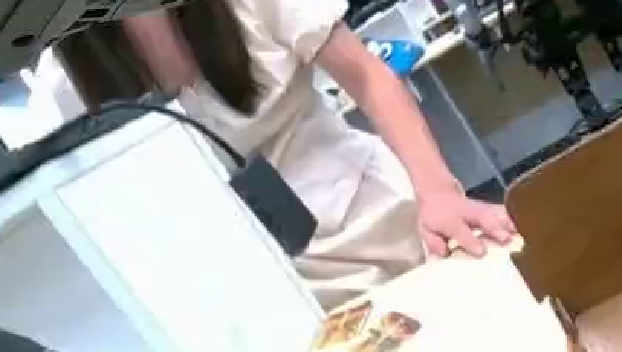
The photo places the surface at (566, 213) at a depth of 23.9 cm.
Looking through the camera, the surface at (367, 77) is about 77.1 cm away.
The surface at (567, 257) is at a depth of 24.6 cm.
